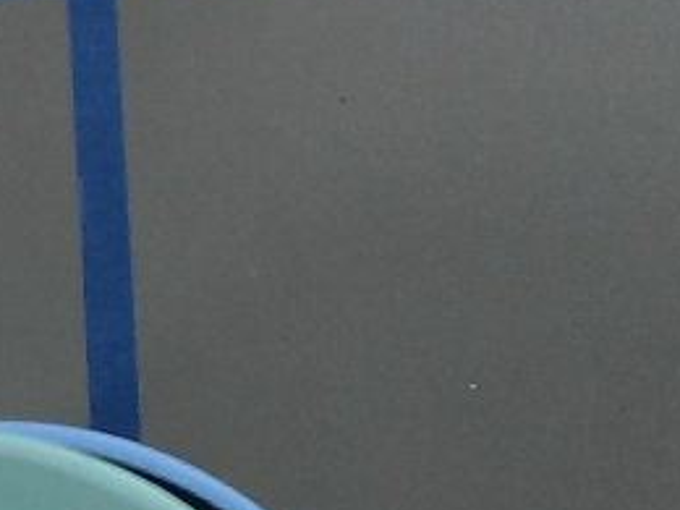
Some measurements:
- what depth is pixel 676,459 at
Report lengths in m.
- Pixel 676,459 has a depth from the camera of 0.22 metres.
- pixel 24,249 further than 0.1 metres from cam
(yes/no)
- yes
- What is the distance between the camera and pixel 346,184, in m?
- The camera sees pixel 346,184 at a depth of 0.23 metres.
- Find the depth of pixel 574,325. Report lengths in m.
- The range from the camera to pixel 574,325 is 0.23 metres.
